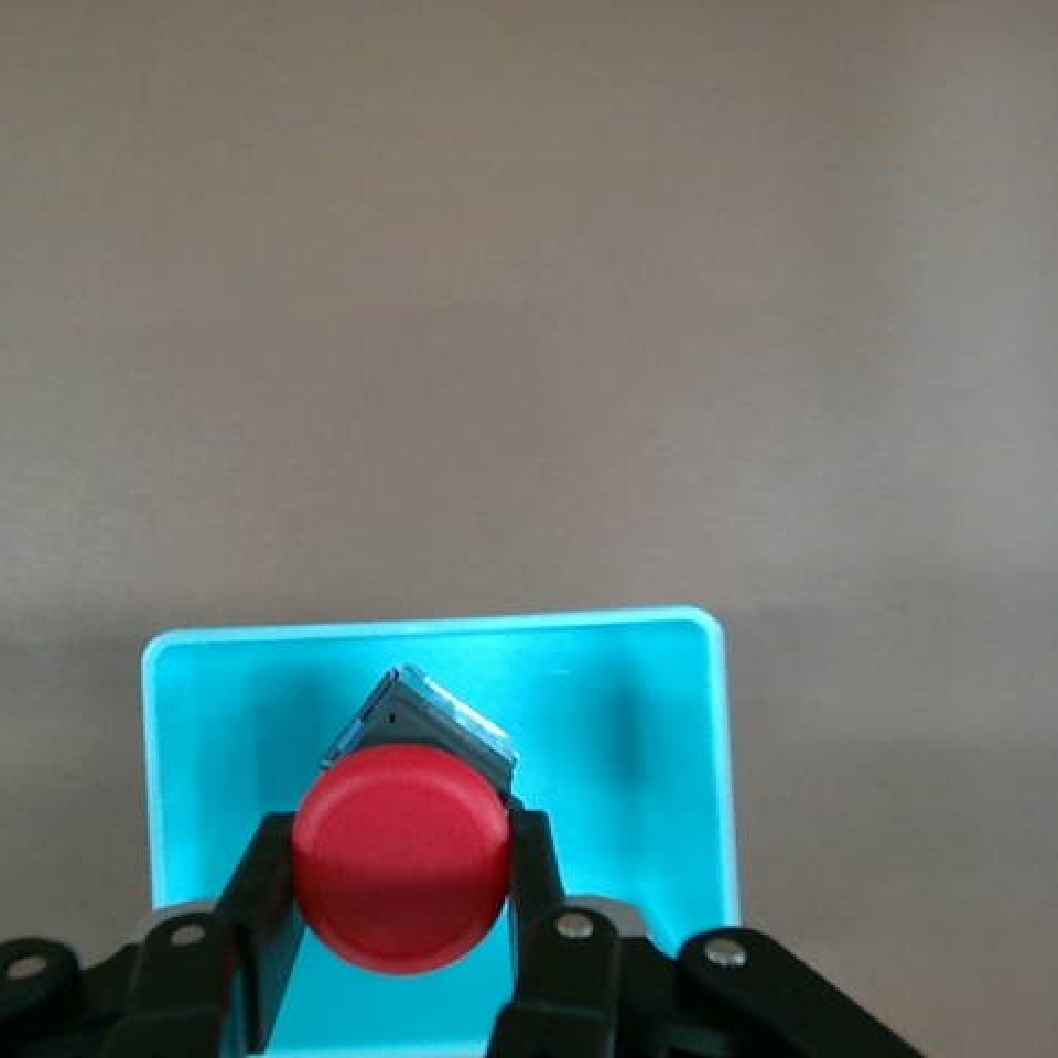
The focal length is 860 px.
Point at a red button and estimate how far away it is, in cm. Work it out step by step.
Location: (400, 843)
Edge pixels: (401, 746), (401, 973)
Size in pixels = 973 - 746 = 227 px
Real size ≈ 3.7 cm
Distance from the camera = focal length * real size / size in pixels = 860 * 3.7 / 227 = 14.0 cm
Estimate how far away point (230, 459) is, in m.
0.283
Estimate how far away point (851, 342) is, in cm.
28.3
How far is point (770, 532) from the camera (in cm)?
28.1
